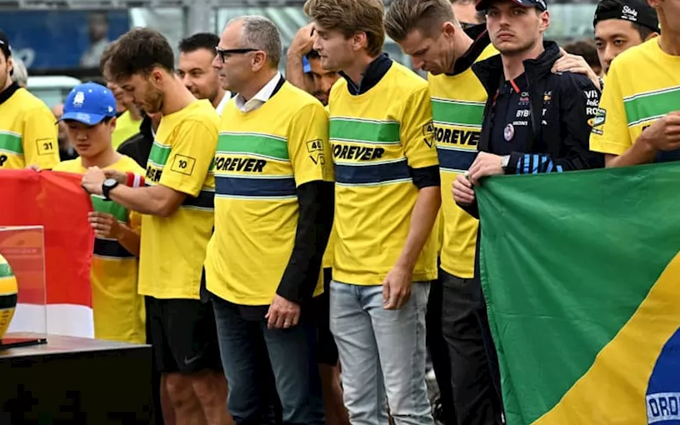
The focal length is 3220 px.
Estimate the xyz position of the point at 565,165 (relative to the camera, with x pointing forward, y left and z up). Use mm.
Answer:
(11451, -802, 168)

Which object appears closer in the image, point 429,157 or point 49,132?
point 429,157

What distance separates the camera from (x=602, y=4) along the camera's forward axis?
1416 centimetres

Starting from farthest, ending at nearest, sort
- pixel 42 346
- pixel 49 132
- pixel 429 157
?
pixel 49 132 → pixel 429 157 → pixel 42 346

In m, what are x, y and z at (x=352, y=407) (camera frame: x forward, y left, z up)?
(13.75, -0.05, -0.84)

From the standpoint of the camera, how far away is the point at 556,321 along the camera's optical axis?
10764 mm

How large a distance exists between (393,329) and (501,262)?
7.10 feet

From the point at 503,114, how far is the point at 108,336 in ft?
14.4

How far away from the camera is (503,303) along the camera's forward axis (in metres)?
11.1

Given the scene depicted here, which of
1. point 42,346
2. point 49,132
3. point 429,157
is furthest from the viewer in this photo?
point 49,132

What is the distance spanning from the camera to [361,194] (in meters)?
13.4

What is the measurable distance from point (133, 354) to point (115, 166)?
6.27 m

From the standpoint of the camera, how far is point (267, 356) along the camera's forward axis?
14.3 m

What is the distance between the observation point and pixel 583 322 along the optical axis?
1058 cm

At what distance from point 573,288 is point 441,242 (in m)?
3.11

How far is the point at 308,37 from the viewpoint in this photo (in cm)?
1613

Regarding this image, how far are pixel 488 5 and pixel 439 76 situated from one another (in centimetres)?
122

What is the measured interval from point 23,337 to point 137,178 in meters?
5.33

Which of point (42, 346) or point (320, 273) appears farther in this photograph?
point (320, 273)

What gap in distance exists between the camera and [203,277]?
14.5 metres

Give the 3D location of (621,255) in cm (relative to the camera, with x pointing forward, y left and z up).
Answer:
(1034, -90, -14)

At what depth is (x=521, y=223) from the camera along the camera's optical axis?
11.0 meters

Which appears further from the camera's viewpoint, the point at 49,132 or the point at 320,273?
the point at 49,132
